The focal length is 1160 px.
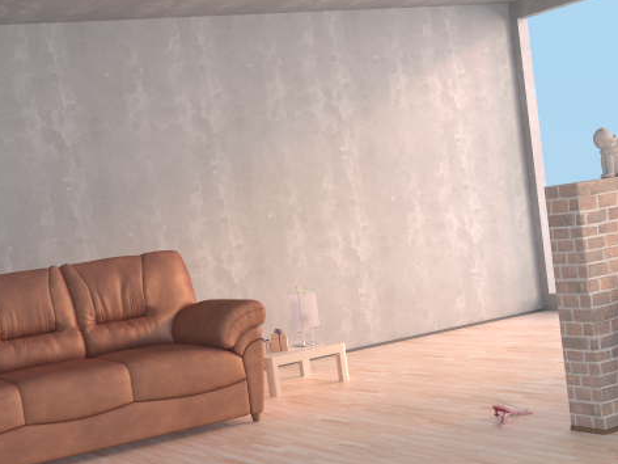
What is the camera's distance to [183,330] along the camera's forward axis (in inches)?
255

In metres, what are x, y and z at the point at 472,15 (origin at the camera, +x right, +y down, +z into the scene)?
(1.27, -1.68, 9.18)

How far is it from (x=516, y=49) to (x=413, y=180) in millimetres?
1451

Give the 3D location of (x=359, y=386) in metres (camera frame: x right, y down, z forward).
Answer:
(0.30, 0.92, 6.91)

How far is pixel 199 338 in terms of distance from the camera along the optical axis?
630 centimetres

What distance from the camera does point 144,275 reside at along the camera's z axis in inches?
262

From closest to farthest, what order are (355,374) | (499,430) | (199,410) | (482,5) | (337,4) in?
(499,430), (199,410), (355,374), (337,4), (482,5)

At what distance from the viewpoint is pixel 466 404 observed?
589cm

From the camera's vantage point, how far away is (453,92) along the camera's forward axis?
9064 mm

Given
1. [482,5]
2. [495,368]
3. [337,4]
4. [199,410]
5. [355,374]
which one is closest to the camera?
[199,410]

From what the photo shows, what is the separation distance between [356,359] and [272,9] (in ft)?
8.17

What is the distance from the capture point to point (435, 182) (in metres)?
8.94

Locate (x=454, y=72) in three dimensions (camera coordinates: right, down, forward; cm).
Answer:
(113, -122, 908)

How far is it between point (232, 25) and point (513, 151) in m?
2.59

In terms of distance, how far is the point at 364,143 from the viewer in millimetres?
8638

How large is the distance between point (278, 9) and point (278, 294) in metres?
1.98

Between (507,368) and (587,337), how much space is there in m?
1.99

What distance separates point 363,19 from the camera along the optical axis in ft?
28.5

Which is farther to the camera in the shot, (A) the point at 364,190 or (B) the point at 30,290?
(A) the point at 364,190

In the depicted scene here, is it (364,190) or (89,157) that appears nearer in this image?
(89,157)

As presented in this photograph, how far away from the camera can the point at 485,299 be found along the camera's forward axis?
9.14 metres

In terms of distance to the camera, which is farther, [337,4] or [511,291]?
[511,291]

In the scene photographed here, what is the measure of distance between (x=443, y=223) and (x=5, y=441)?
440 cm
